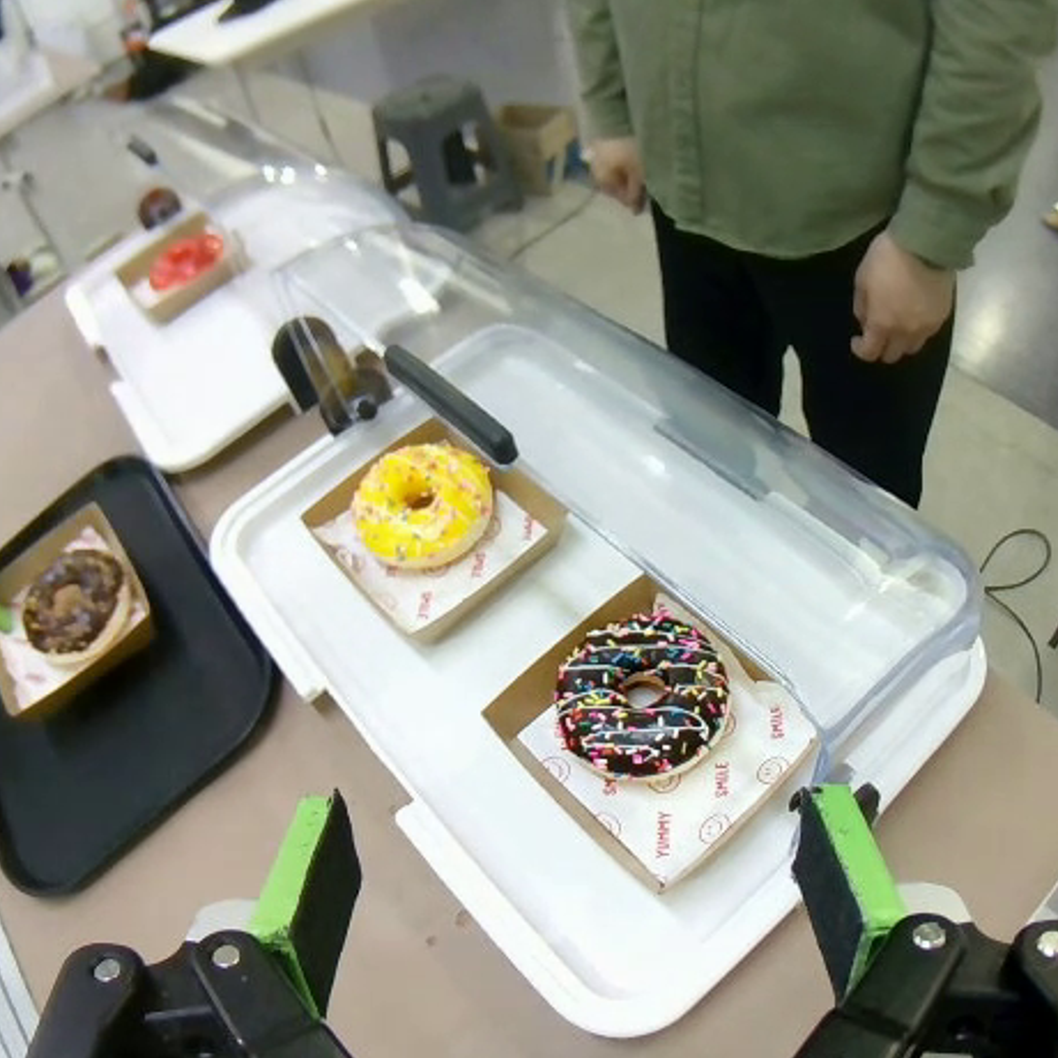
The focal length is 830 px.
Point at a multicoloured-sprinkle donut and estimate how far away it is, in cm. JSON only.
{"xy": [652, 649], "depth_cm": 43.4}
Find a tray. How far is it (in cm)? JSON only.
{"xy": [72, 787], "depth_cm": 46.6}
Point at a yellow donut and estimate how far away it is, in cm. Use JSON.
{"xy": [426, 500], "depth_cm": 53.3}
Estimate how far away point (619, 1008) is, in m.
0.34
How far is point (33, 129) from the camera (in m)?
3.23
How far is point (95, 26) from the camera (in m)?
2.98
